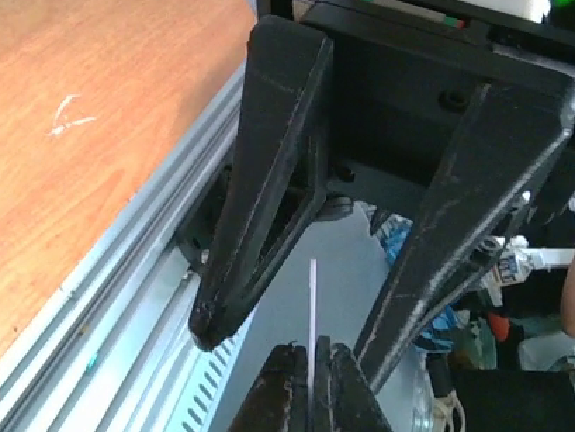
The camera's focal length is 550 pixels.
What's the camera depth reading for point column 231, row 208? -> Around 5.0 inches
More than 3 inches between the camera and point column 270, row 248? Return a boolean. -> True
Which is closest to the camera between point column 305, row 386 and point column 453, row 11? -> Point column 305, row 386
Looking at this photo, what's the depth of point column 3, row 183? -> Around 13.2 inches
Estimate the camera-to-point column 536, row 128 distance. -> Around 4.6 inches
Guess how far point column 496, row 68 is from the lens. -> Around 4.9 inches
